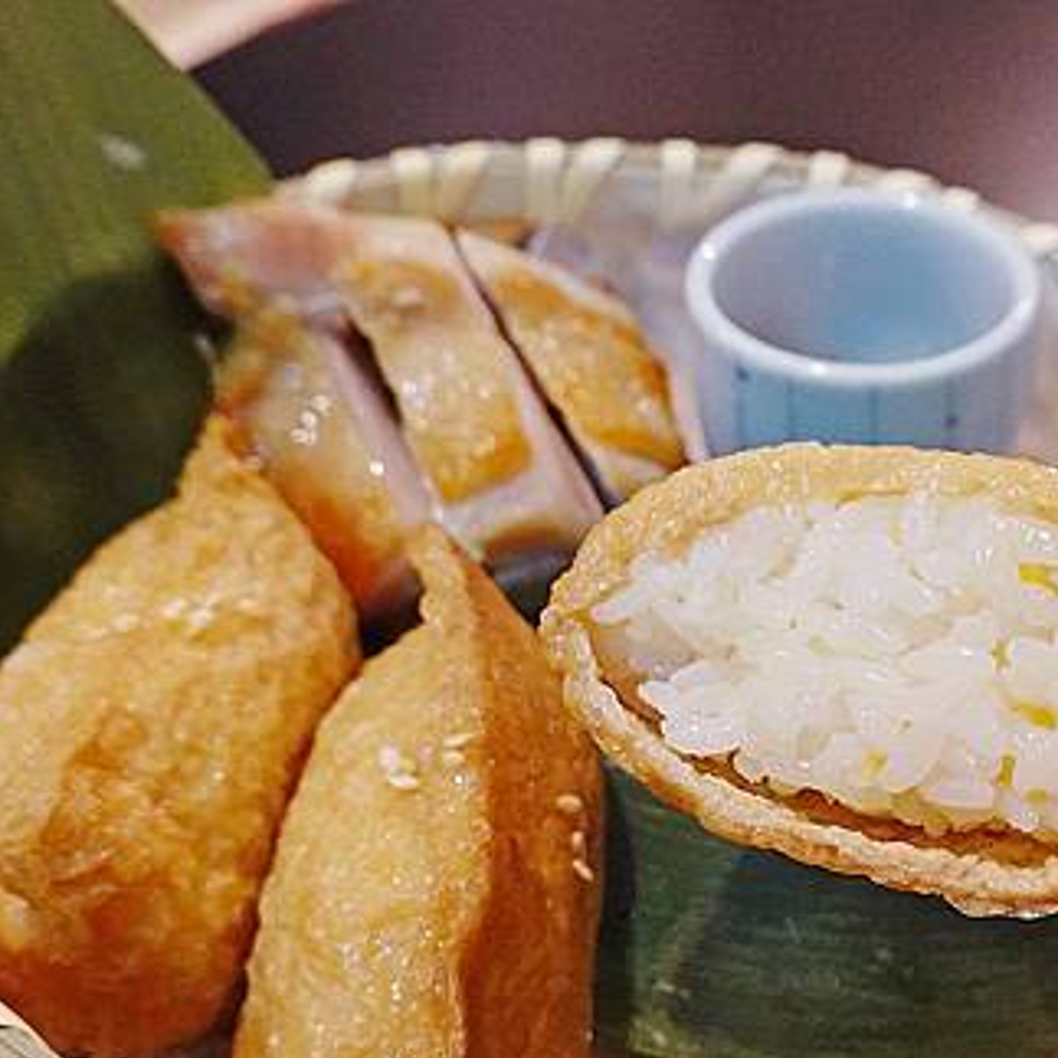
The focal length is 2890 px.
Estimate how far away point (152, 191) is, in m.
0.368
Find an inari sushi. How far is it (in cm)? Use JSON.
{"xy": [981, 676], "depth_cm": 28.3}
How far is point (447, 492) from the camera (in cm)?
35.7
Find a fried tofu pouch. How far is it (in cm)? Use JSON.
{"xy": [430, 908], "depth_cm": 30.1}
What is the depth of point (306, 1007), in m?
0.302
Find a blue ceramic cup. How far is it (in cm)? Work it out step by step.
Pixel: (863, 322)
Endpoints: (689, 316), (1036, 325)
Size in the image = sqrt((1036 - 689)**2 + (325 - 316)**2) = 347 px
Physical size ~ 4.6 cm
Distance = focal length * physical size / size in the image = 2890 * 4.6 / 347 = 38.3 cm
